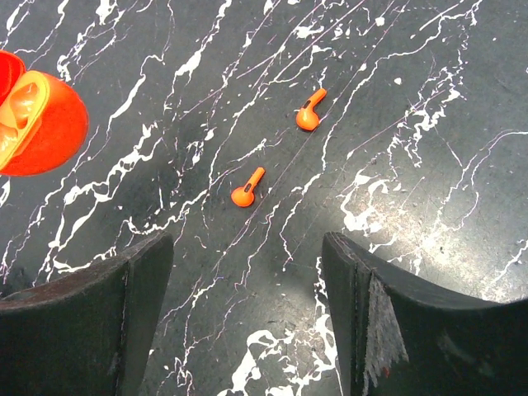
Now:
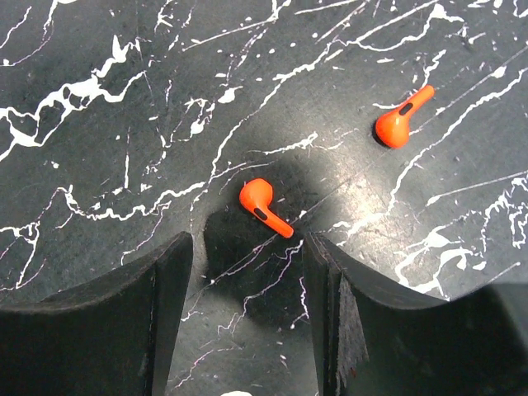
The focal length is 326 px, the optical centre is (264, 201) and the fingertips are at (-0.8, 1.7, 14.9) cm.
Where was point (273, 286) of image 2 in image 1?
[264, 244]
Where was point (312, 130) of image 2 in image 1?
[262, 138]
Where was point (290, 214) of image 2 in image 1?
[262, 193]
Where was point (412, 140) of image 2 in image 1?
[324, 123]
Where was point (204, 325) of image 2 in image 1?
[225, 286]
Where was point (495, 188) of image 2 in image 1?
[387, 134]
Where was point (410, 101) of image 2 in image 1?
[309, 99]
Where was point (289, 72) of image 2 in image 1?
[240, 110]
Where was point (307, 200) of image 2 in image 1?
[270, 180]
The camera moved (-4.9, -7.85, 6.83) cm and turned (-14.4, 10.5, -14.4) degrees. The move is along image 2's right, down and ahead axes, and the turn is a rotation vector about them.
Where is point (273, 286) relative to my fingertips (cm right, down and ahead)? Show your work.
In image 1: (264, 244)
Lens distortion: small
Without the rotation = (264, 244) rotated by (14.4, -10.5, 14.4) degrees = (203, 153)
Shift in y = 153 − 286 = -133 px
Pixels from centre = 153 − 201 = -48 px
Depth = (focal length × move down − pixels from centre × move ahead) / shift = (326 × (-7.85) − (-48) × 6.83) / (-133) = (-2559.1 − (-327.84)) / (-133) = -2231.26 / (-133) = 16.8 cm
Right of the camera = (x − centre x) × depth / focal length = (273 − 264) × 16.8 / 326 = 0.5 cm
Down from the camera = (y − centre y) × depth / focal length = (286 − 201) × 16.8 / 326 = 4.4 cm
Offset = (right, down, depth) − fingertips = (0.5, 4.4, 16.8) − (-0.8, 1.7, 14.9) = (1.3, 2.7, 1.9) cm
Would the fingertips close on that exact spot? no
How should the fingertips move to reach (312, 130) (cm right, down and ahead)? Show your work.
In image 1: (262, 138)
Lens distortion: small
Without the rotation = (262, 138) rotated by (14.4, -10.5, 14.4) degrees = (228, 39)
Shift in y = 39 − 130 = -91 px
Pixels from centre = 39 − 201 = -162 px
Depth = (focal length × move down − pixels from centre × move ahead) / shift = (326 × (-7.85) − (-162) × 6.83) / (-91) = (-2559.1 − (-1106.46)) / (-91) = -1452.64 / (-91) = 16.0 cm
Right of the camera = (x − centre x) × depth / focal length = (312 − 264) × 16.0 / 326 = 2.4 cm
Down from the camera = (y − centre y) × depth / focal length = (130 − 201) × 16.0 / 326 = -3.5 cm
Offset = (right, down, depth) − fingertips = (2.4, -3.5, 16.0) − (-0.8, 1.7, 14.9) = (3.2, -5.2, 1.1) cm
Would the fingertips close on that exact spot? no
